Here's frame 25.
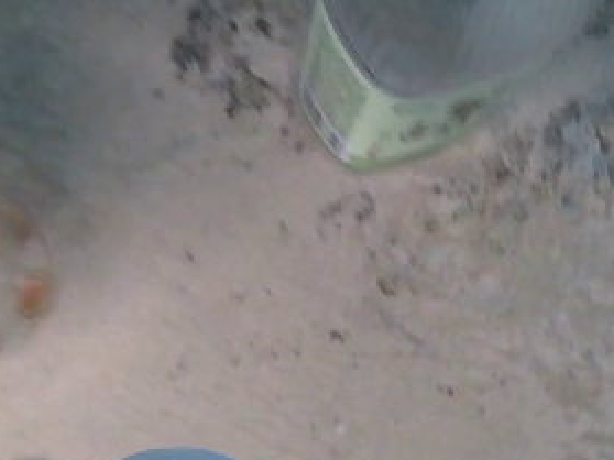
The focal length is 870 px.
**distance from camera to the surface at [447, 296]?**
33.2 centimeters

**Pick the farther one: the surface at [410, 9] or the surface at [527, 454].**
The surface at [527, 454]

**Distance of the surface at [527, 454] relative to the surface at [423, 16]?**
19.2 centimeters

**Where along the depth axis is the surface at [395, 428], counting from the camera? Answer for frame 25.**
32.4 centimeters

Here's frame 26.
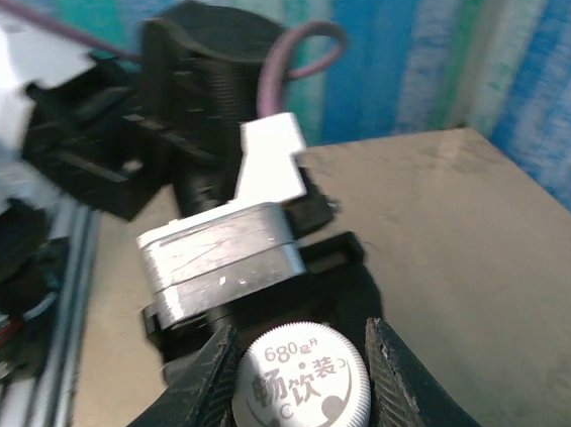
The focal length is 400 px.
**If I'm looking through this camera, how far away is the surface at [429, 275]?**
51.4 centimeters

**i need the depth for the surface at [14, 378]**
40.9 centimeters

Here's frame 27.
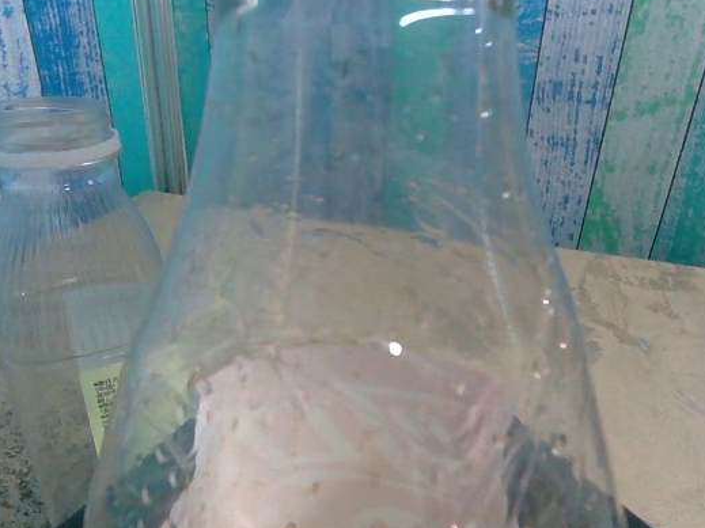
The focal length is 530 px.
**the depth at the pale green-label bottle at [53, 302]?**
17.1 centimeters

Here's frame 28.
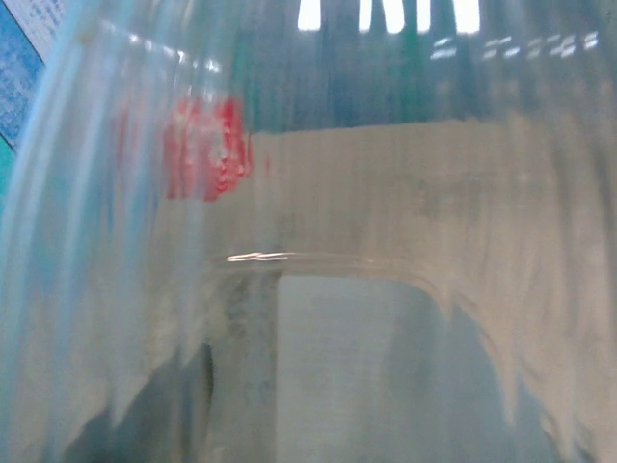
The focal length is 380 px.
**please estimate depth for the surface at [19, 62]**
44.7 centimeters

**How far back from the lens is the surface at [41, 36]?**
46.5 centimeters

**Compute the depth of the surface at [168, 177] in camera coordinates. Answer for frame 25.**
32.9 centimeters

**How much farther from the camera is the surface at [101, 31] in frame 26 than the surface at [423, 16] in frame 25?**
39.0 centimeters

